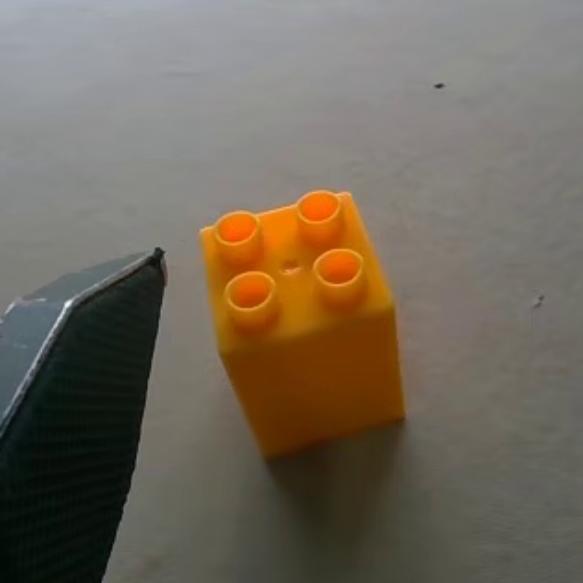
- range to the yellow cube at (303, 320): 12.5 cm
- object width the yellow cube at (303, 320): 3.1 cm
